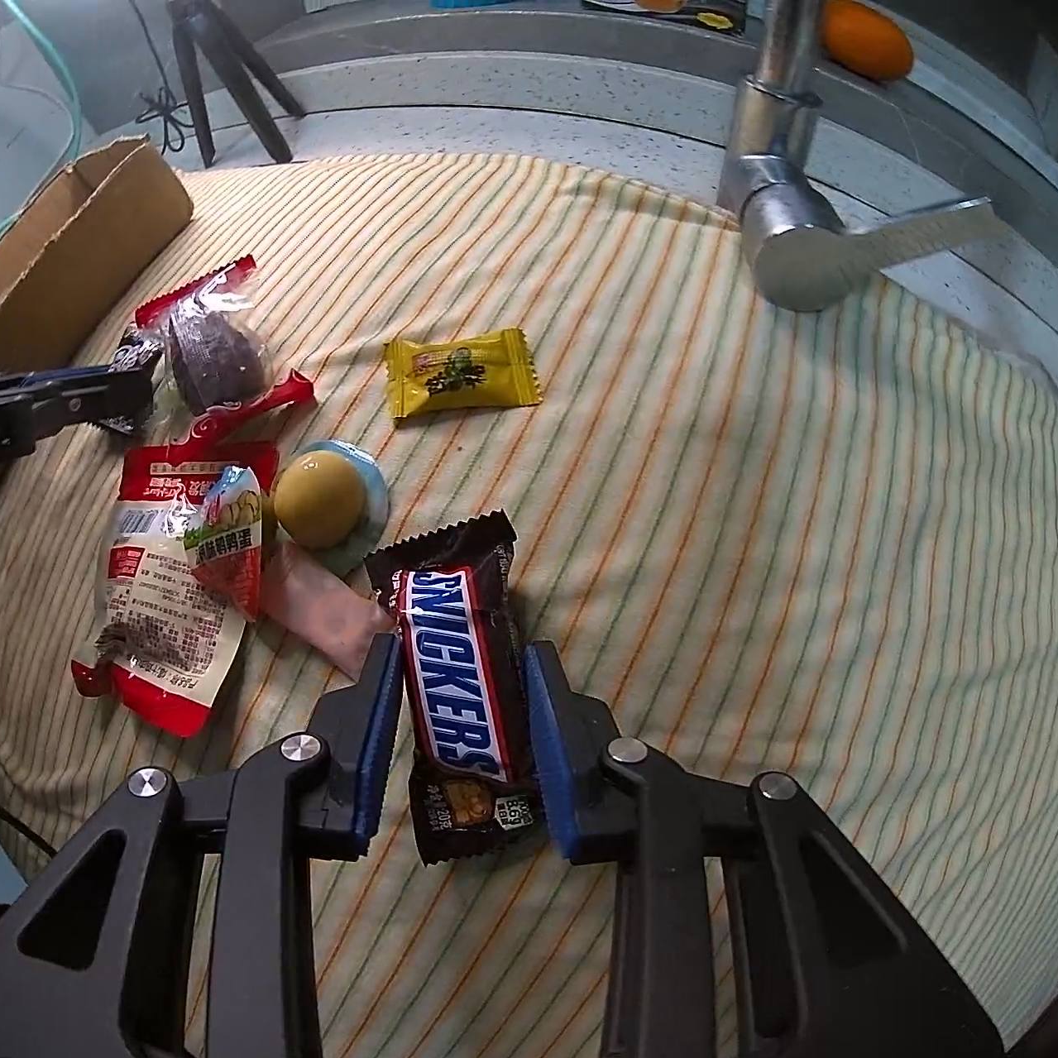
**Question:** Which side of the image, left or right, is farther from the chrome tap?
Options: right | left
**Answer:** left

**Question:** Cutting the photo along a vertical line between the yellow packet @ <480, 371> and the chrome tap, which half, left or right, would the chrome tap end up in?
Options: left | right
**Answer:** right

